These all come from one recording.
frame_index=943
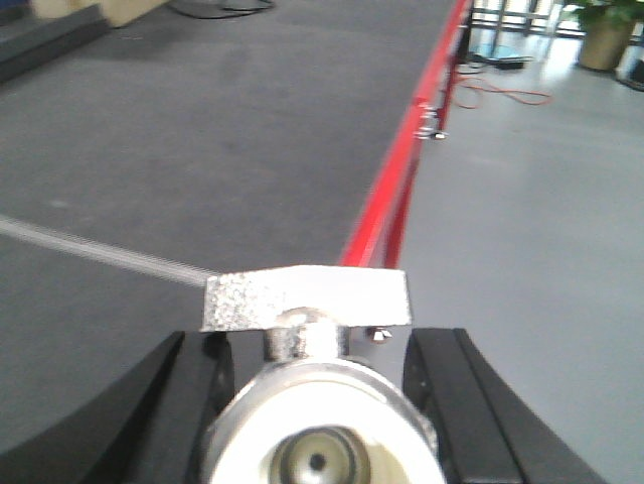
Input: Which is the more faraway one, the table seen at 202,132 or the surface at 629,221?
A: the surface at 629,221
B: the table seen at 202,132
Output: A
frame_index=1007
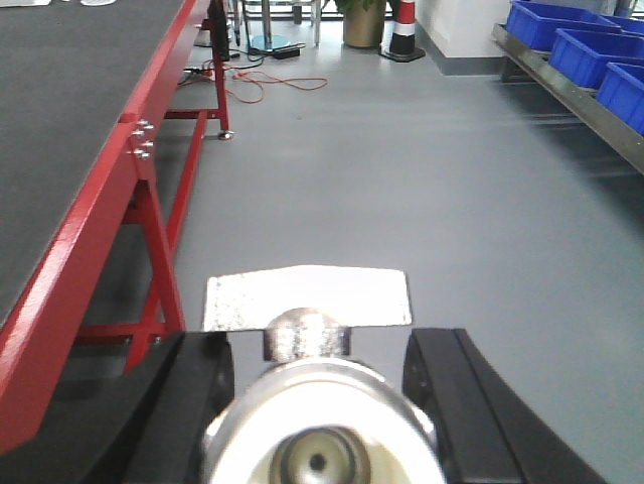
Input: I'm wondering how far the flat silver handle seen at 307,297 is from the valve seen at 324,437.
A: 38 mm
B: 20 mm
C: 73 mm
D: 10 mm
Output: A
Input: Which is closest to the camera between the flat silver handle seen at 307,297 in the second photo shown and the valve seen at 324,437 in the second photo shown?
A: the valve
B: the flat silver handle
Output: A
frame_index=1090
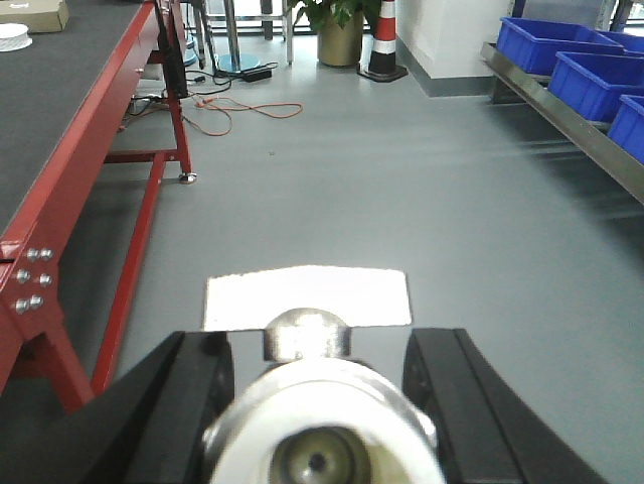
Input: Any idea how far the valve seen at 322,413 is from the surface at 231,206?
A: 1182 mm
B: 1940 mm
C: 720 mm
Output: B
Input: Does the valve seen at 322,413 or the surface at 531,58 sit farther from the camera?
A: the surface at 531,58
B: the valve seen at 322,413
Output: A
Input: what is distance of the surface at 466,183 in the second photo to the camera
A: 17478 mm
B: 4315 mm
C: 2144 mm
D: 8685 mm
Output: C
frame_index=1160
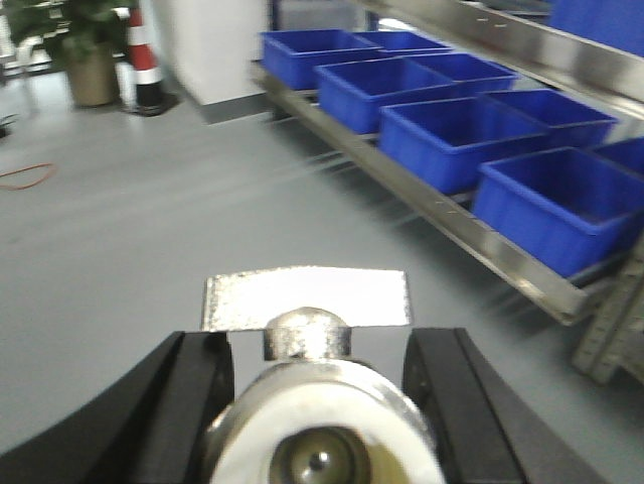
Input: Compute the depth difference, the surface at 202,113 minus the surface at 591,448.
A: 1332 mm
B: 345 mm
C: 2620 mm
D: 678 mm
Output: A
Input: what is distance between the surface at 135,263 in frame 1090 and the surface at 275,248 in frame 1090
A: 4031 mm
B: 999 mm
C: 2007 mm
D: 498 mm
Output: D
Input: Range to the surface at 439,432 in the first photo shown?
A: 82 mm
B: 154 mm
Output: A
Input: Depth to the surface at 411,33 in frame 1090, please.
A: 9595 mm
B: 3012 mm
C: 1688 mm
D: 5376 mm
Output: B
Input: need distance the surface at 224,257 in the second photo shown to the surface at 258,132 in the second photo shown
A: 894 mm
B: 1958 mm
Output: A
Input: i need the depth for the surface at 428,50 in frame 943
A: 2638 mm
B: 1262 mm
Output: B
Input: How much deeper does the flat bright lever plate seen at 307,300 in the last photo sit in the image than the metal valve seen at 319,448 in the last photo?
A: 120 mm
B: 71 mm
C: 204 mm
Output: B
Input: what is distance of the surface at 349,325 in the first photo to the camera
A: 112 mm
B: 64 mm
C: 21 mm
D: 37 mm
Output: A
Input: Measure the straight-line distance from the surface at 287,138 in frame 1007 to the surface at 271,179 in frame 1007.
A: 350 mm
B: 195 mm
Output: A
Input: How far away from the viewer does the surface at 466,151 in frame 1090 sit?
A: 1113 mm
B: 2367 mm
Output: B
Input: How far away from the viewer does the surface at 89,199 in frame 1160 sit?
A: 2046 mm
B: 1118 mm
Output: A
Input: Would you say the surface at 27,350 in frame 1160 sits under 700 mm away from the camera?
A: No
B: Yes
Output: A
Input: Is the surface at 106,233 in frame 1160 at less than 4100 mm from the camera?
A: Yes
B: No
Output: A
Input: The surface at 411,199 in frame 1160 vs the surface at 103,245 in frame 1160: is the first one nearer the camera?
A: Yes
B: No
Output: A
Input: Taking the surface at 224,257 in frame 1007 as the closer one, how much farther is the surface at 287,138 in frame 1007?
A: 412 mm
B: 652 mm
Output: B
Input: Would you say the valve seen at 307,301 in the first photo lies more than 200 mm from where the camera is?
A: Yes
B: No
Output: B
